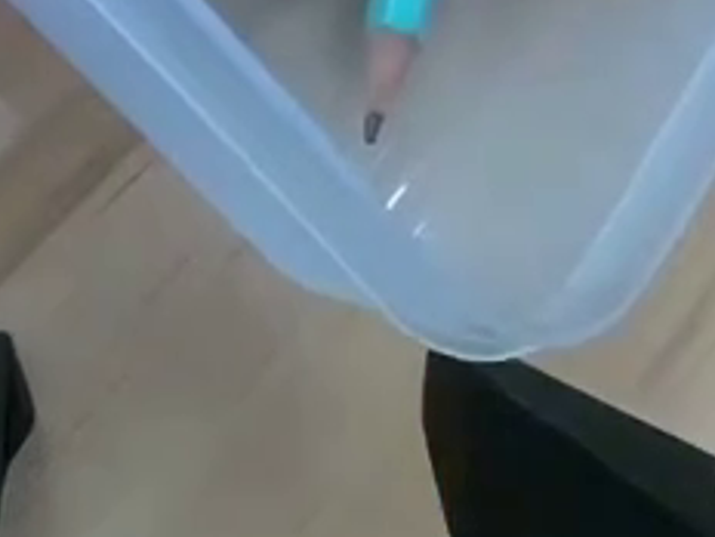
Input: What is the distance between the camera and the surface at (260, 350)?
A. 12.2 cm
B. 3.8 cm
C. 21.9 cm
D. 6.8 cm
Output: A.
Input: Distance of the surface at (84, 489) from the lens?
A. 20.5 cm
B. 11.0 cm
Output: B.
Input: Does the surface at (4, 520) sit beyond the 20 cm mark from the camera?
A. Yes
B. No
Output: B.
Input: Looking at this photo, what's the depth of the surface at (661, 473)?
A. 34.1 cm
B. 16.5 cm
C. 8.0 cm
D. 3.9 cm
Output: C.
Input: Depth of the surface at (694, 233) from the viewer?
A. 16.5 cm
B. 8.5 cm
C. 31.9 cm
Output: A.
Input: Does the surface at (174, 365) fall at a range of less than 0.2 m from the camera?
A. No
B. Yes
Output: B.
